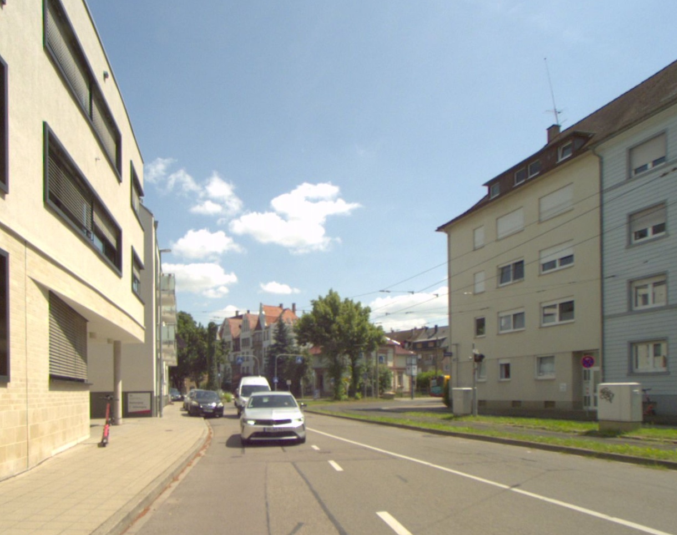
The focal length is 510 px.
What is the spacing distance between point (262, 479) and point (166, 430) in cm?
1002

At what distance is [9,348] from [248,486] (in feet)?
15.1

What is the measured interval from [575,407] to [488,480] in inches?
884

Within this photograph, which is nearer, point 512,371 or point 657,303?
point 657,303

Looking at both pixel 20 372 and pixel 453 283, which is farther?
pixel 453 283

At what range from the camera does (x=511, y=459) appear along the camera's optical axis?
11.5 m

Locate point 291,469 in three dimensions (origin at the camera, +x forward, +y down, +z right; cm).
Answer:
(976, 410, -98)

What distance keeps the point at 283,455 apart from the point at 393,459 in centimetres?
274

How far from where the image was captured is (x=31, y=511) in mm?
5404

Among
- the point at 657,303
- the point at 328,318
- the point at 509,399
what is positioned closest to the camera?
the point at 657,303

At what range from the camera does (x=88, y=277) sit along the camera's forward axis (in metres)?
11.7

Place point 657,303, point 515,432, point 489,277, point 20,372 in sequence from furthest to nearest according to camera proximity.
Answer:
point 489,277 → point 657,303 → point 515,432 → point 20,372

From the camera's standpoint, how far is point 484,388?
3509cm

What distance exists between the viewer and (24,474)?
7.21 meters

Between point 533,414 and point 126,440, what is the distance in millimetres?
23713

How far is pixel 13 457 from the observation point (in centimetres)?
692

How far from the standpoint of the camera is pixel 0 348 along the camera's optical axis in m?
7.01

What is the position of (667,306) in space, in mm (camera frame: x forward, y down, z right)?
(25557, 2096, 14202)

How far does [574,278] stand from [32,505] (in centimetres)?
2934

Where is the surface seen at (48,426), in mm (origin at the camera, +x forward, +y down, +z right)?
(8713, 2982, -5707)

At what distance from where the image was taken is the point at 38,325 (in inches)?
341

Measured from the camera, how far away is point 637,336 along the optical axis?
26220mm

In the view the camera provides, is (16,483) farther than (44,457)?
No
